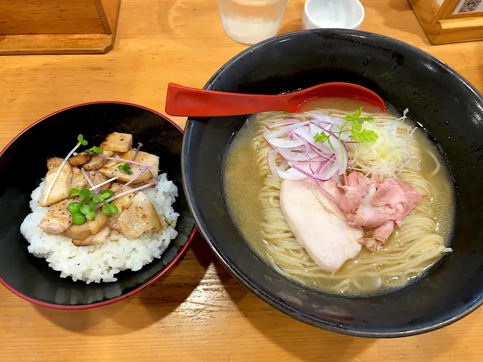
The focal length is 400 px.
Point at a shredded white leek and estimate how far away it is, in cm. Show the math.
Position in the image: (383, 148)
Opposite edges: (354, 170), (414, 127)
Span in the image = sqrt((414 - 354)^2 + (170 - 127)^2) = 74 px
Real span ≈ 5.3 cm
Depth = focal length * real span / span in the image = 400 * 5.3 / 74 = 28.6 cm
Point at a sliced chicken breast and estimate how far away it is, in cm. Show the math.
Position in the image: (318, 224)
Opposite edges: (284, 179), (346, 260)
Span in the image = sqrt((346 - 284)^2 + (260 - 179)^2) = 102 px
Real span ≈ 6.9 cm
Depth = focal length * real span / span in the image = 400 * 6.9 / 102 = 27.1 cm
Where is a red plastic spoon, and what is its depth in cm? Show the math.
Position in the image: (257, 102)
Opposite edges: (167, 103), (377, 94)
Span in the image = sqrt((377 - 167)^2 + (103 - 94)^2) = 210 px
Real span ≈ 14.6 cm
Depth = focal length * real span / span in the image = 400 * 14.6 / 210 = 27.8 cm
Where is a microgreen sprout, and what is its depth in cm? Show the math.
Position in the image: (63, 163)
Opposite edges: (44, 202), (83, 136)
Span in the image = sqrt((83 - 44)^2 + (202 - 136)^2) = 77 px
Real span ≈ 6.0 cm
Depth = focal length * real span / span in the image = 400 * 6.0 / 77 = 31.2 cm
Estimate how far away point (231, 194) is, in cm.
28.8
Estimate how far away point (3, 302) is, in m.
0.284
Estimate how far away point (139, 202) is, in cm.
29.1
